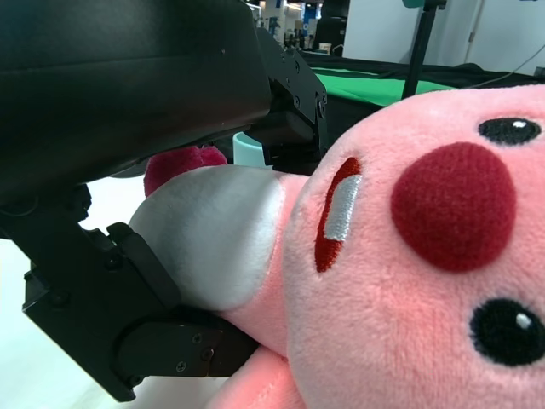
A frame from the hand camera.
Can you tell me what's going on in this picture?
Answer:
A black robotic gripper is holding a pink plush toy with a red nose above a white surface, with a green cloth and a room behind it.
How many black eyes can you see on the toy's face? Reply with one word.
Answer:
Two
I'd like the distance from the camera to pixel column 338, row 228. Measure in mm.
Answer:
68 mm
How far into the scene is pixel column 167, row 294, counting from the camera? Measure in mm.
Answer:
87 mm
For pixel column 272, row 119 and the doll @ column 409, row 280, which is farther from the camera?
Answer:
Pixel column 272, row 119
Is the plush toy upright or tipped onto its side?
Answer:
It is tipped onto its side.
